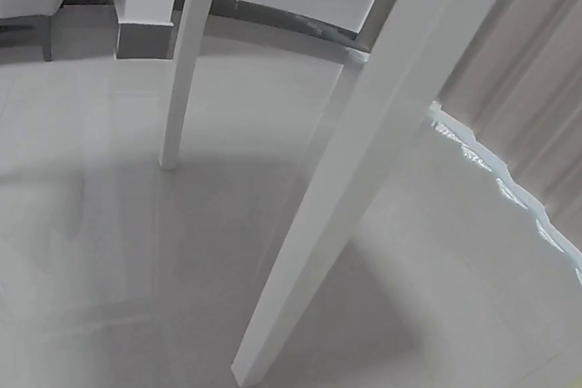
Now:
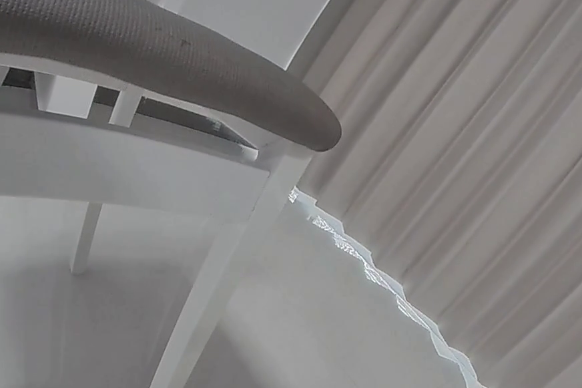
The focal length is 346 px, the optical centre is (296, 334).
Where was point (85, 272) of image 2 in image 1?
[176, 167]
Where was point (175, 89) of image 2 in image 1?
moved
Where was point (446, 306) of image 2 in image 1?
out of view
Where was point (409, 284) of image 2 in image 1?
[553, 205]
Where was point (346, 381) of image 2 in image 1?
[493, 311]
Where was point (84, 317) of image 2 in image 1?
[176, 218]
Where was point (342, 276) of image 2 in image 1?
[478, 188]
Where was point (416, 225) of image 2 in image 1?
[562, 134]
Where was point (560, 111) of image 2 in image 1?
out of view
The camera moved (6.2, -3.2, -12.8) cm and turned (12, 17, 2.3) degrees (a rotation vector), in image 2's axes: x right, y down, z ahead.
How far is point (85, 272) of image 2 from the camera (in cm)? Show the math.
Match in image 1: (176, 167)
Lens distortion: too large to triangulate
Depth by eye ≈ 59.2 cm
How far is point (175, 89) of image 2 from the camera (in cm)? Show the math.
Match in image 1: it moved, so can't triangulate
Depth by eye ≈ 12.4 cm
